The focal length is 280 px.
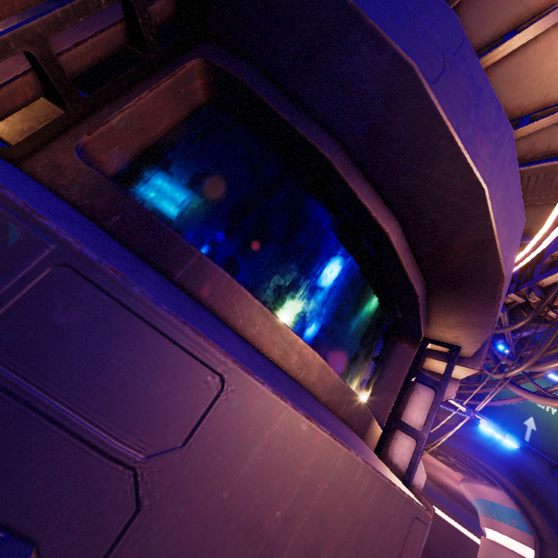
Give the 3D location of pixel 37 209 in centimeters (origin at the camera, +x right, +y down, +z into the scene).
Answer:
(-68, -20, 79)

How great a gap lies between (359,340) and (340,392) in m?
0.55

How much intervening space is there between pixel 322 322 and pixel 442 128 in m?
1.36

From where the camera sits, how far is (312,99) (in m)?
1.76

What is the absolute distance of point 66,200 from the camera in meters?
1.28

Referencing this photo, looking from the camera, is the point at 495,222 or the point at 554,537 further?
the point at 554,537

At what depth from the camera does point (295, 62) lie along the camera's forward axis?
5.46ft

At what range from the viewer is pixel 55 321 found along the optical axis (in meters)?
0.71

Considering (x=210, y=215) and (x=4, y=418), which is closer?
(x=4, y=418)

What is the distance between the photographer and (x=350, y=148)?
6.10 ft

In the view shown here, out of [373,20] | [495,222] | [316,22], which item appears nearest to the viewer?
[373,20]

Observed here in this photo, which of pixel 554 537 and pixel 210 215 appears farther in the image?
pixel 554 537

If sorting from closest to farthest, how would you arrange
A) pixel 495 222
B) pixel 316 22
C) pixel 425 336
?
1. pixel 316 22
2. pixel 495 222
3. pixel 425 336

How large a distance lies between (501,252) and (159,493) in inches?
95.1

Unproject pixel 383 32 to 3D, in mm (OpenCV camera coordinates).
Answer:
(527, -1245, 1410)

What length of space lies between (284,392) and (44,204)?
3.37ft

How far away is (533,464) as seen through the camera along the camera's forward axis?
62.4ft

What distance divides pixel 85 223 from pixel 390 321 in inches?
95.0

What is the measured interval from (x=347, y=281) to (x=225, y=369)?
1.44m

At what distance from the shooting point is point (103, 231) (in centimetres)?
123

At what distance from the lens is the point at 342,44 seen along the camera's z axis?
4.94 feet

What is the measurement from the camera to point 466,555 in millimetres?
49625

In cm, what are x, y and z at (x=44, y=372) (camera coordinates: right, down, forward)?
(-58, 23, 68)
